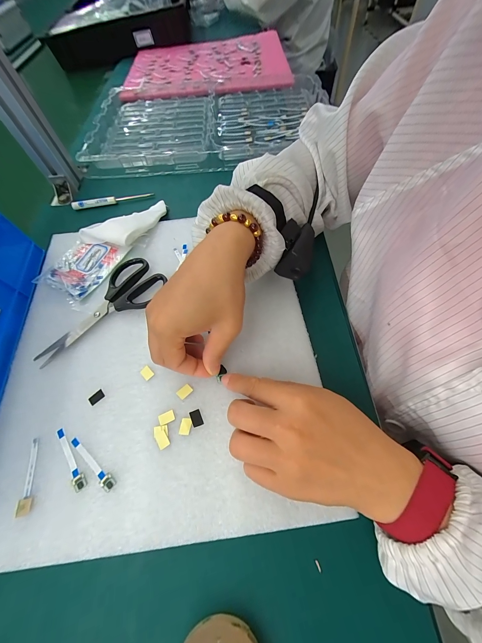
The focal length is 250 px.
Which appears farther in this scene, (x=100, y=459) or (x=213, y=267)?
(x=100, y=459)

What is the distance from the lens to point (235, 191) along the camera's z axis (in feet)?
0.699

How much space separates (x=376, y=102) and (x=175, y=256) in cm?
25.9

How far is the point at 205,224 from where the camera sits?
256mm

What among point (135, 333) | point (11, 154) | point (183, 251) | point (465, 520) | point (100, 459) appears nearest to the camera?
point (465, 520)

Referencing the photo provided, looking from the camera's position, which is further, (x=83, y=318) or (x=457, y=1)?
(x=83, y=318)

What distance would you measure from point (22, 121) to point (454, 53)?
50.6cm

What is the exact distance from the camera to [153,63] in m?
0.632

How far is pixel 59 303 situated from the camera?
1.010 ft

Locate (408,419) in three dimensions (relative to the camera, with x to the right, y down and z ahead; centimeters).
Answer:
(15.7, 9.2, 22.9)

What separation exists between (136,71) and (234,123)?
358 mm

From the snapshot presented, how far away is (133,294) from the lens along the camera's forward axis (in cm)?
30.4

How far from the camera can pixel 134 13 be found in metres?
0.632

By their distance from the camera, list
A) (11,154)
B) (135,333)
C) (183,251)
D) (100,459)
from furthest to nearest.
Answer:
(11,154) → (183,251) → (135,333) → (100,459)

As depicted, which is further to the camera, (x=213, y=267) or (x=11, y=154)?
(x=11, y=154)

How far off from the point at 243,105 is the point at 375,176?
47.9cm

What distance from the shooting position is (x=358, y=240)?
0.241 m

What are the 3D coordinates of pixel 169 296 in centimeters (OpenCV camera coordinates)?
(-5.8, -2.0, 19.6)

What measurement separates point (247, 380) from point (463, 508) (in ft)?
0.531

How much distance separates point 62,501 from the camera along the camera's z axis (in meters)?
0.209

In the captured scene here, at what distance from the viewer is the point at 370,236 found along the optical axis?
0.237 metres

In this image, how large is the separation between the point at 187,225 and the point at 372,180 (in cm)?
24.2

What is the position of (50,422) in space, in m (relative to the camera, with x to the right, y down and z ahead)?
(-0.186, 0.099, 0.240)
